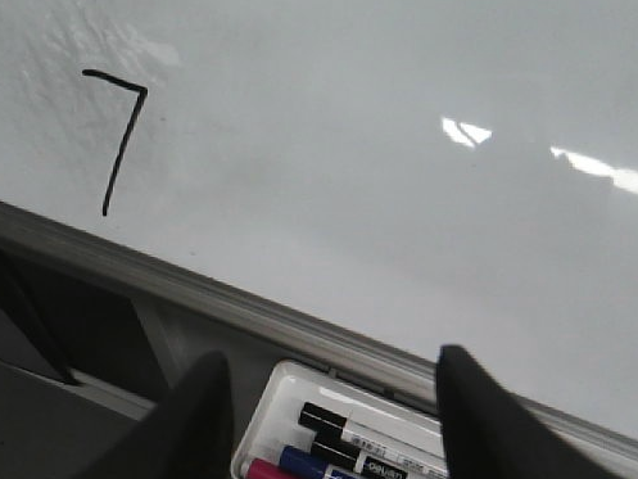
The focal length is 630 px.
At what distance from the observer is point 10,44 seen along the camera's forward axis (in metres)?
0.31

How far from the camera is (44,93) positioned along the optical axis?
12.34 inches

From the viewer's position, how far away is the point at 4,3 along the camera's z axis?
0.31m

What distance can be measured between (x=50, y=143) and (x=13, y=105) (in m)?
0.03

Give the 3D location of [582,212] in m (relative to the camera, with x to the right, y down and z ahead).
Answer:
(0.107, -0.011, 0.253)

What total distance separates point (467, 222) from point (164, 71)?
0.506ft

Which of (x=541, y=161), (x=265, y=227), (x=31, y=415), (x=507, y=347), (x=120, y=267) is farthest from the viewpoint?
(x=31, y=415)

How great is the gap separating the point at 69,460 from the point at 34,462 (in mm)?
59

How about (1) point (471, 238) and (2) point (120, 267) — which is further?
(2) point (120, 267)

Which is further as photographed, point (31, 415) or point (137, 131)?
point (31, 415)

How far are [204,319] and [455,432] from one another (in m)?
0.23

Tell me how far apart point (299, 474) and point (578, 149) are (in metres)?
0.27

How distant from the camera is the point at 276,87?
278 mm

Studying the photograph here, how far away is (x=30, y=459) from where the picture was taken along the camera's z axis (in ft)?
3.57

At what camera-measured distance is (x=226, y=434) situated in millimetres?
103

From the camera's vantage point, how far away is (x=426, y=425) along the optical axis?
41.9 centimetres

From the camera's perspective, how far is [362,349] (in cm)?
29.3

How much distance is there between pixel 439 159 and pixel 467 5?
6.2 cm

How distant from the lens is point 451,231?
27.0cm

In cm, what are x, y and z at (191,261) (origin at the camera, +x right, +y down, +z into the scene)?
(-6.2, 1.1, 31.1)

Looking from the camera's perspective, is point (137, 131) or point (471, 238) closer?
point (471, 238)

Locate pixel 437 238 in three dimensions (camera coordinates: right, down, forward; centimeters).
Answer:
(5.2, -0.1, 27.2)

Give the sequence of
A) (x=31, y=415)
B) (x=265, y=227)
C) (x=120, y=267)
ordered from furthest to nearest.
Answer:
(x=31, y=415) → (x=120, y=267) → (x=265, y=227)
